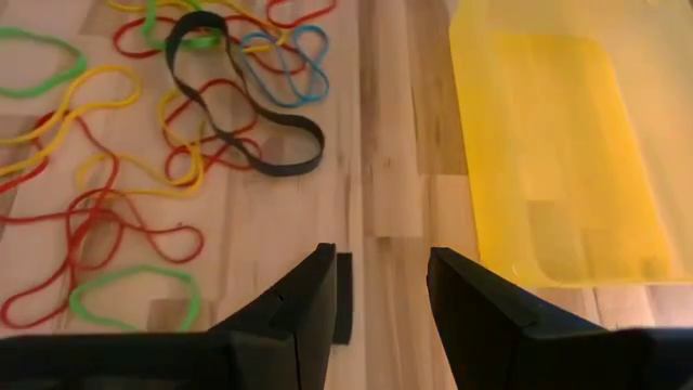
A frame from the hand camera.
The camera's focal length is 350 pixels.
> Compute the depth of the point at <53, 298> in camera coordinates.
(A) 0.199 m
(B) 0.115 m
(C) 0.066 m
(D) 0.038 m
A
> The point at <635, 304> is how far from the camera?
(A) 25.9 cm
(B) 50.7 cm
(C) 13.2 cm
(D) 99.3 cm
A
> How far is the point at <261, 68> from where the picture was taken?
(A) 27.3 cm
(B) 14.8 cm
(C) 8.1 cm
A
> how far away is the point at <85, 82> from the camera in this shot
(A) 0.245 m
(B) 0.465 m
A
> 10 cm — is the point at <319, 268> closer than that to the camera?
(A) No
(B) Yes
B
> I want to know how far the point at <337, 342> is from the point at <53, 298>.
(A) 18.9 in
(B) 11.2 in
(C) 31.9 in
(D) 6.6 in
D
